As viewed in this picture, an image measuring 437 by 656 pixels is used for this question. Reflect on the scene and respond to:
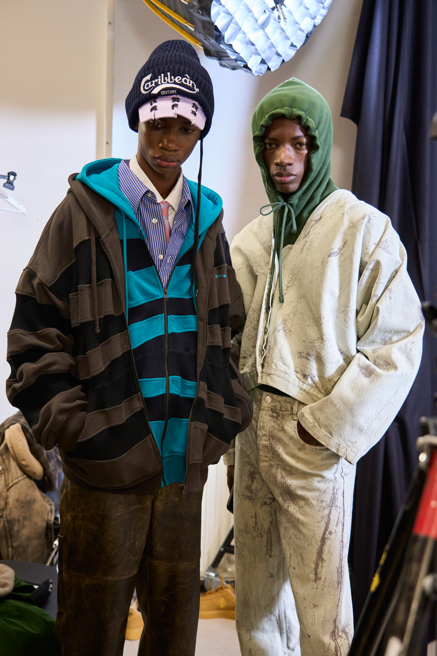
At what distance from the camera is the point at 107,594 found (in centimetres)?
107

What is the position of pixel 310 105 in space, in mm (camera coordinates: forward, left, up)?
(1229, -220, 530)

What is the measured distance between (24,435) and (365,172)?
5.03 ft

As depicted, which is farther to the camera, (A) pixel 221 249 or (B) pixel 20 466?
(B) pixel 20 466

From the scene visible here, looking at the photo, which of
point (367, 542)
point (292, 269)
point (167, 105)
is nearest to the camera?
point (167, 105)

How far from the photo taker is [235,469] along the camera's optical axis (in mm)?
1405

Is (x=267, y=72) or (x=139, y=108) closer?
(x=139, y=108)

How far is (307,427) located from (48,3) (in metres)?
1.97

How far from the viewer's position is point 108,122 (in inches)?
82.7

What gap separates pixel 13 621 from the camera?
4.25 ft

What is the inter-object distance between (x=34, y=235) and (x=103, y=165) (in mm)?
1080

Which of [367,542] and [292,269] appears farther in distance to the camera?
[367,542]

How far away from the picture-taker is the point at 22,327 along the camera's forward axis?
1.04 m

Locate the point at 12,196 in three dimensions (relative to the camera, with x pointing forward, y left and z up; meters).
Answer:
(2.13, 0.85, 0.54)

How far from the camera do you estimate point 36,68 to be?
2074mm

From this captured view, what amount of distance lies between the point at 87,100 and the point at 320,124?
4.09ft

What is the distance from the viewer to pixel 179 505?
1.15 meters

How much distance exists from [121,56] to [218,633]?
225cm

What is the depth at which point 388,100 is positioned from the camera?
1820 millimetres

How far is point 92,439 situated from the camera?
1014 millimetres

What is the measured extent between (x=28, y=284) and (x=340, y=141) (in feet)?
4.70

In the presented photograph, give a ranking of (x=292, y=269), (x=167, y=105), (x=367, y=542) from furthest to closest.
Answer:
(x=367, y=542) → (x=292, y=269) → (x=167, y=105)

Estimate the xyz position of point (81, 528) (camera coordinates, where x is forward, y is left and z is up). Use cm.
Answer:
(108, 29, -42)
